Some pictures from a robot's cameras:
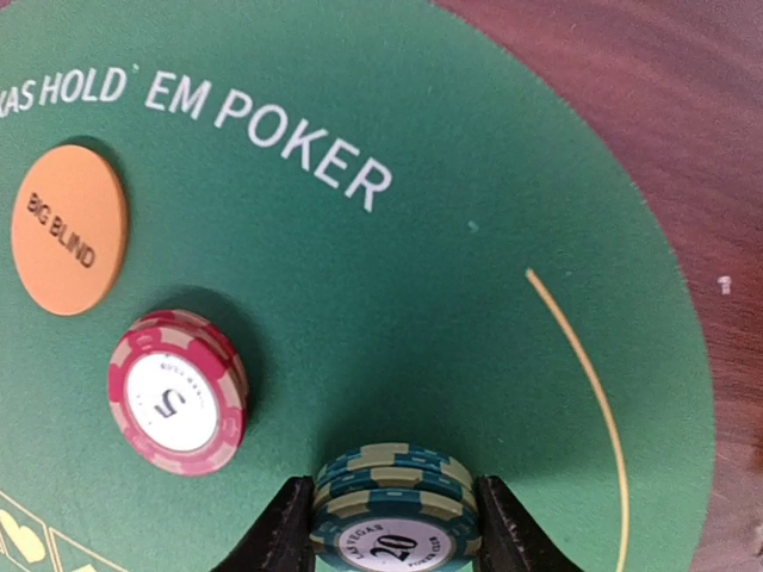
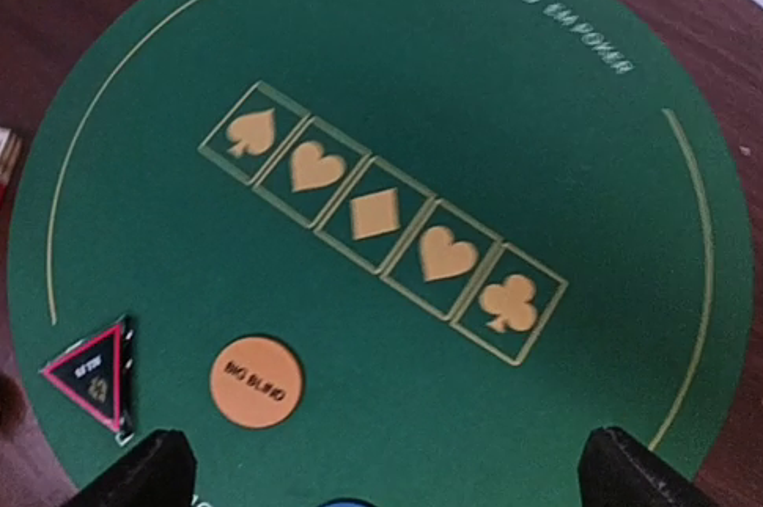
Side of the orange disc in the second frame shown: left.
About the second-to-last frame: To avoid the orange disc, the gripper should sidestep right.
